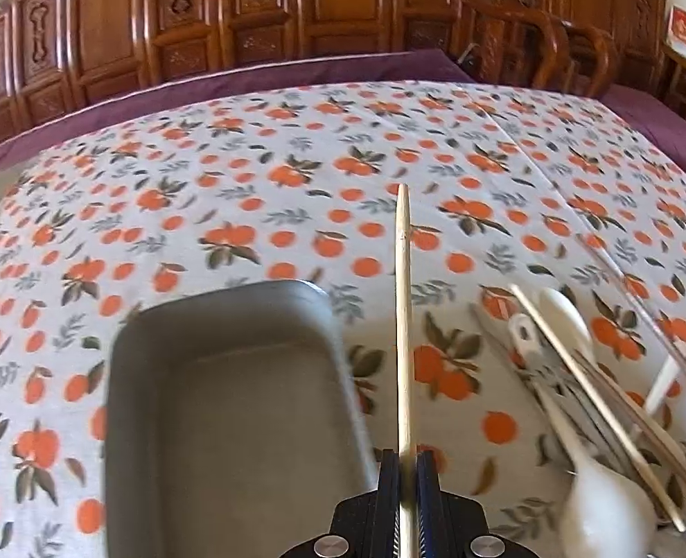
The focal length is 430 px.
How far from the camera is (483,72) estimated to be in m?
0.975

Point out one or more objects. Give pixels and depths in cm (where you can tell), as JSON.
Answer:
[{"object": "light wooden chopstick", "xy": [403, 316]}, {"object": "grey metal tray", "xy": [216, 413], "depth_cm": 23.1}]

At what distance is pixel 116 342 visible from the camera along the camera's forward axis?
204 mm

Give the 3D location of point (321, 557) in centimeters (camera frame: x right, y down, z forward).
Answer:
(-0.6, 4.9, 6.5)

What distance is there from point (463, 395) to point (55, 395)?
0.278 m

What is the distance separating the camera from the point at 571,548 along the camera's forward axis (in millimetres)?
159

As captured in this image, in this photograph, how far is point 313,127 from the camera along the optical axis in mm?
494

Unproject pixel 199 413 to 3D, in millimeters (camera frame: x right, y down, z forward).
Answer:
(-86, 75, 231)

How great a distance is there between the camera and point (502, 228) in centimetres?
34.9

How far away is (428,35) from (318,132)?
89.4cm

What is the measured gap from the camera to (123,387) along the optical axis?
20.1 cm

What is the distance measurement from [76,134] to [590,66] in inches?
48.94

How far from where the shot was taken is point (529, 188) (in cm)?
39.9

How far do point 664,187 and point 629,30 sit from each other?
3.842ft

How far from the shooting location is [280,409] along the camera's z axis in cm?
23.2

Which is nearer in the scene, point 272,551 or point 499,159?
point 272,551

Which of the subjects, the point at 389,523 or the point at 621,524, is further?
the point at 621,524

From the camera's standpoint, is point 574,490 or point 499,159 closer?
point 574,490
